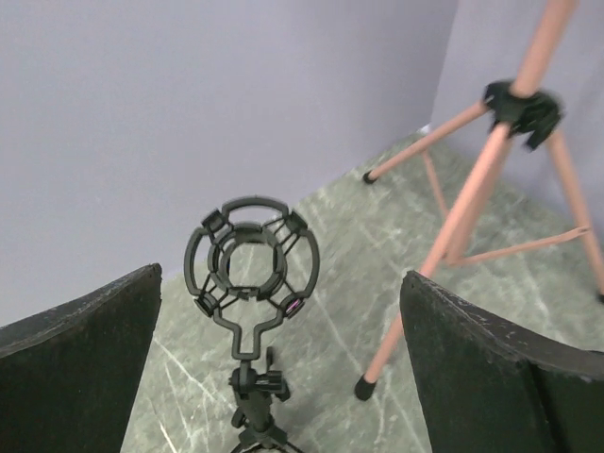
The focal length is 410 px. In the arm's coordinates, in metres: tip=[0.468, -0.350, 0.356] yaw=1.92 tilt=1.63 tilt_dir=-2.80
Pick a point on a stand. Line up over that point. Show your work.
Stand: pixel (524, 108)
Going straight down, the gripper lands: below the picture
Gap right in the picture ≈ 0.185 m
Gap up in the picture ≈ 0.205 m
Picture right, in the arm's axes = (cos(yaw), sin(yaw)) = (cos(1.92), sin(1.92)) = (-0.342, 0.940)
Picture up, in the arm's axes = (-sin(yaw), cos(yaw)) = (-0.940, -0.342)
Move = gap right · picture right + gap up · picture up = 0.185 · (-0.342, 0.940) + 0.205 · (-0.940, -0.342) = (-0.256, 0.104) m
Target = tip + move = (0.468, -0.350) + (-0.256, 0.104) = (0.212, -0.246) m
Length of the move = √((-0.256)² + 0.104²) = 0.276 m
Lined up to begin with (within 0.02 m)? 0.276 ≥ 0.02, so no
